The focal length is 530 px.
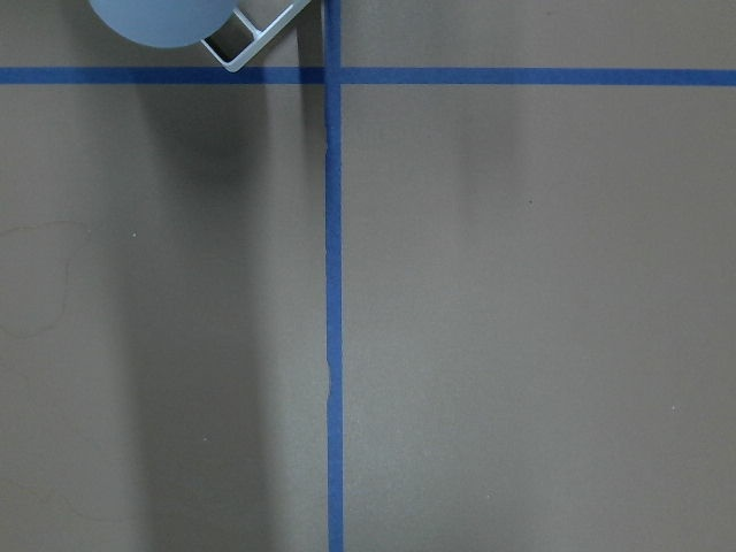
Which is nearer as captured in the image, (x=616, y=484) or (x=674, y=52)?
(x=674, y=52)

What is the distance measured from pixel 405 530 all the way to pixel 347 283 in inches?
6.92

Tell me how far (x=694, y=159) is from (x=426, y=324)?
203 millimetres

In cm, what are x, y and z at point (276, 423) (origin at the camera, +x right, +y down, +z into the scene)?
(-6.1, 9.9, 35.2)

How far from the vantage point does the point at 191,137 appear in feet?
1.080

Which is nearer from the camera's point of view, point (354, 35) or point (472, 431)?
point (354, 35)

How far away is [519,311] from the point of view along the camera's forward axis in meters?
0.348

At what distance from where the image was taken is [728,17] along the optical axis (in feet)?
1.085

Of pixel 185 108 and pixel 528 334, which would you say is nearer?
pixel 185 108

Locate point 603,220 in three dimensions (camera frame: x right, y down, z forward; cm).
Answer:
(15.2, -3.5, 34.3)

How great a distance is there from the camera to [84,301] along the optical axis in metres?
0.339

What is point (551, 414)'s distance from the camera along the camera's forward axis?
35.7cm

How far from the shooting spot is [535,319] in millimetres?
349

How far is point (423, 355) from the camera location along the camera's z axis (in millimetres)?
350

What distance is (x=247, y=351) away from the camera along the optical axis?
1.134ft

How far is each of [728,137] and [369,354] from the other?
270 millimetres

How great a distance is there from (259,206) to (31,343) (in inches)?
6.77

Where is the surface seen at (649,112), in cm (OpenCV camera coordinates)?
(17.8, -10.3, 33.6)

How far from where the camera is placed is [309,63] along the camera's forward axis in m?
0.327

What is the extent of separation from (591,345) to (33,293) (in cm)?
36.3

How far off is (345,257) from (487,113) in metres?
0.127
